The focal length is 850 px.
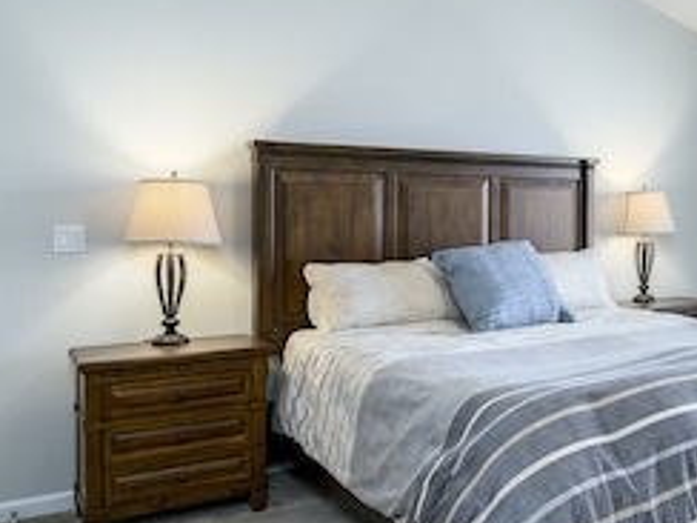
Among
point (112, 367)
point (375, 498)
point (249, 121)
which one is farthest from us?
point (249, 121)

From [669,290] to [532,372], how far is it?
3.09 meters

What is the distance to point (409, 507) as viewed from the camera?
271cm

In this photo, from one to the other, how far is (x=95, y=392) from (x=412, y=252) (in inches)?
65.0

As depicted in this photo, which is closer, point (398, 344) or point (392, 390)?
point (392, 390)

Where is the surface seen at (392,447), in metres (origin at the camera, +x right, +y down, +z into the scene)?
(0.16, 0.60, 2.89)

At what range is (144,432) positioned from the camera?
12.1 feet

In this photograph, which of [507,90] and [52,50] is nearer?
[52,50]

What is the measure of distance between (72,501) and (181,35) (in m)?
2.09

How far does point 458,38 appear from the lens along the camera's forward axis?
4.71m

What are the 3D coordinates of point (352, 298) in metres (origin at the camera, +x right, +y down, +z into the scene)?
(0.05, 0.16, 4.03)

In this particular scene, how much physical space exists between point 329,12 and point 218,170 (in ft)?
3.19

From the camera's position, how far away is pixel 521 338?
3.57 m

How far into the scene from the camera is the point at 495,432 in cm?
241

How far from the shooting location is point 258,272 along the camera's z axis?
168 inches

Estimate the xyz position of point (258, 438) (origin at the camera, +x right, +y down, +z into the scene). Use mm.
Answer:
(-333, 732, 3845)

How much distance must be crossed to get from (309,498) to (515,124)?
2320mm

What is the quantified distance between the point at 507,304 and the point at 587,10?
221cm

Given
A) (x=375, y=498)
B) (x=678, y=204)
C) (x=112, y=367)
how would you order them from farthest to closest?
(x=678, y=204), (x=112, y=367), (x=375, y=498)

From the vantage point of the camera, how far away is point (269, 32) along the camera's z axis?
14.2ft

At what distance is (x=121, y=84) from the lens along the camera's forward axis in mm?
4102

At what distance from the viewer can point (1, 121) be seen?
12.9ft

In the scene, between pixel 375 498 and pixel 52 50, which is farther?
pixel 52 50
